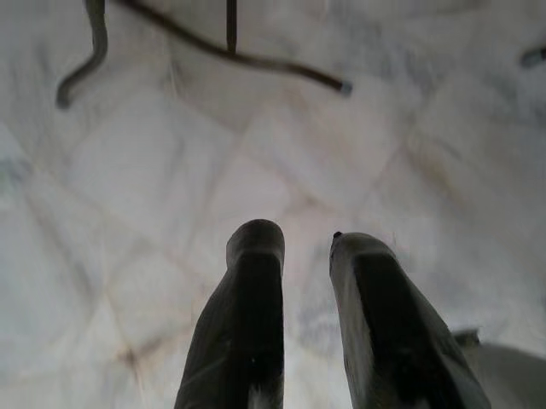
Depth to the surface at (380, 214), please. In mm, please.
624 millimetres or so.
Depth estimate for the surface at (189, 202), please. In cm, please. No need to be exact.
Around 69 centimetres.
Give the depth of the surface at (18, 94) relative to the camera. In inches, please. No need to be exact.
Close to 32 inches.
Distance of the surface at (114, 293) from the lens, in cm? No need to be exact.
Roughly 69 centimetres.
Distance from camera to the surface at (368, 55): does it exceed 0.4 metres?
Yes
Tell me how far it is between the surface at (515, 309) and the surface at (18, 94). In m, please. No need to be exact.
Roughly 1.12 metres in a straight line.
